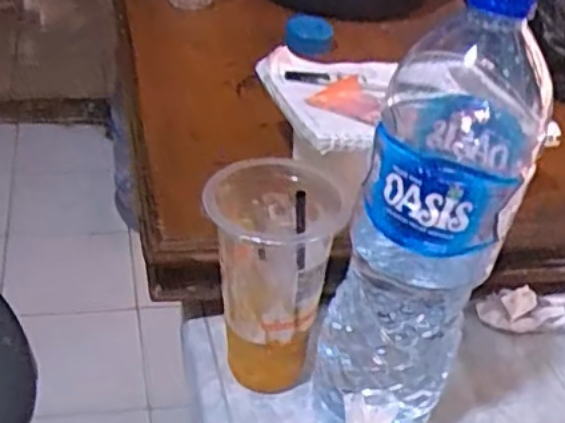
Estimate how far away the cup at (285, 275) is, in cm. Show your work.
Opposite edges: (255, 158), (291, 388)
Actual size ≈ 16.2 cm
Size in pixels = √((291 - 255)² + (388 - 158)²) = 233 px
Focal length ≈ 750 px
Distance from the camera = focal length · actual size / size in pixels = 750 · 16.2 / 233 = 52.1 cm
